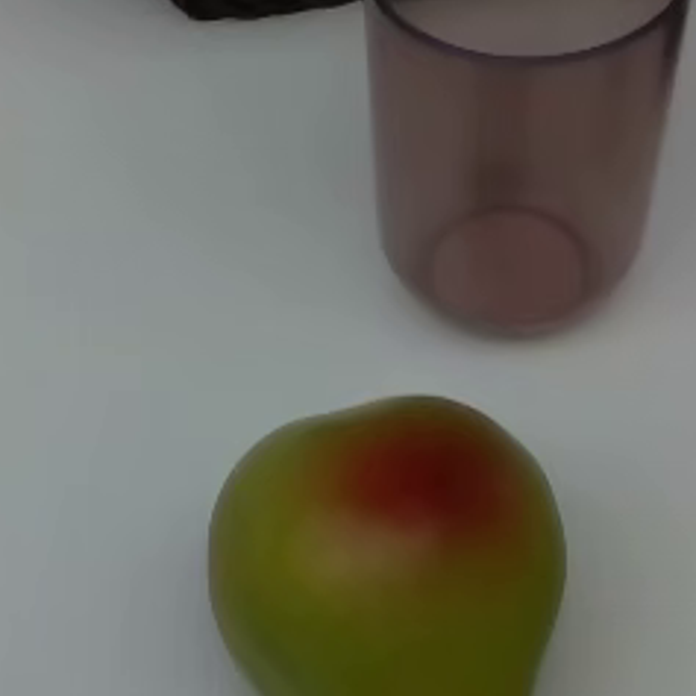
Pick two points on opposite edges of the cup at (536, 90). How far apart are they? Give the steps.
Actual span ≈ 6.5 cm
Edges: (370, 57), (664, 116)
Apparent span = √((664 - 370)² + (116 - 57)²) = 300 px
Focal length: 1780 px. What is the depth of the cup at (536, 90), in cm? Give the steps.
Distance = focal length × actual span / apparent span = 1780 × 6.5 / 300 = 38.6 cm
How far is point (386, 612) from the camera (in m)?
0.334
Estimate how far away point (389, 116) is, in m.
0.387
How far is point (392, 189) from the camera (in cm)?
41.0
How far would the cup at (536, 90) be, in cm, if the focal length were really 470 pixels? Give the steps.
Distance = focal length × actual span / apparent span = 470 × 6.5 / 300 = 10.2 cm
